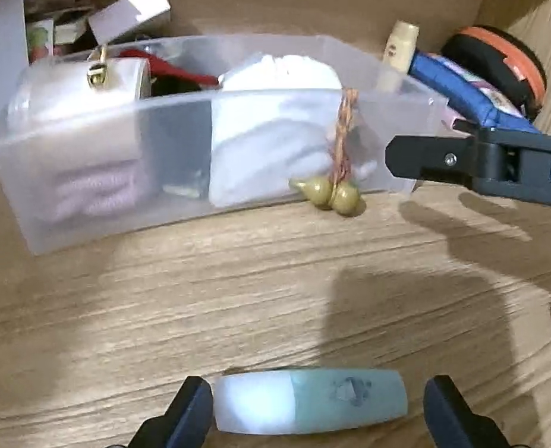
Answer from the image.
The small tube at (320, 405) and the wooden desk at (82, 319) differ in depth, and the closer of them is the small tube.
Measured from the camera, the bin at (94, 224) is 181 mm away.
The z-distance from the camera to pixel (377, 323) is 161 mm.
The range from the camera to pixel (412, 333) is 158 mm.
